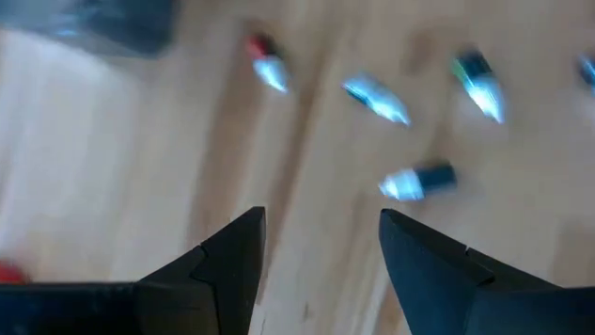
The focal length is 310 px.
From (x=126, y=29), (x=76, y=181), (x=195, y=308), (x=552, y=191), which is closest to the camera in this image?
(x=195, y=308)

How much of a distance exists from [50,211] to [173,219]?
5.87 inches

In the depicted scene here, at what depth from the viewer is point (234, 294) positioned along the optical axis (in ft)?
0.242

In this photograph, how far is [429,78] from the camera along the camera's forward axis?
0.226 metres

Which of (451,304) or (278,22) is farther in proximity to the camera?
(278,22)

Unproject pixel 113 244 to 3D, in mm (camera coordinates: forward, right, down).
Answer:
(290, -177, 74)

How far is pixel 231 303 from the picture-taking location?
2.82 inches

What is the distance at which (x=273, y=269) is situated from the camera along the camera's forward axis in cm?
24.7

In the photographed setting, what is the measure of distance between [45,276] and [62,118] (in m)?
0.164

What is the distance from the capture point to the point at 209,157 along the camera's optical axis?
26.9 centimetres

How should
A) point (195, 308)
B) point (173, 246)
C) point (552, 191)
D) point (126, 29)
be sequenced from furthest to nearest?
1. point (173, 246)
2. point (126, 29)
3. point (552, 191)
4. point (195, 308)

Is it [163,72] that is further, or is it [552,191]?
[163,72]

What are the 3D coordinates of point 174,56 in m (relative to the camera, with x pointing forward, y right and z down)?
(0.285, -0.115, -0.103)

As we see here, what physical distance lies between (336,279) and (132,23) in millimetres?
256

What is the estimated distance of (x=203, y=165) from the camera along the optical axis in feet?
0.887

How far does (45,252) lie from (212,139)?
0.221m

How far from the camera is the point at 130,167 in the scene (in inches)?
11.45

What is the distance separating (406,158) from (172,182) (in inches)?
7.98

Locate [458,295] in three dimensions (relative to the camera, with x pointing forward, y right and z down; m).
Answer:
(0.062, 0.033, 0.026)

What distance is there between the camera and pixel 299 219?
244mm

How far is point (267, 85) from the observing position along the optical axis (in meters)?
0.259

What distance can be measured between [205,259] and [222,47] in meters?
0.246

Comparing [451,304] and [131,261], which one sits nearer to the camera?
[451,304]
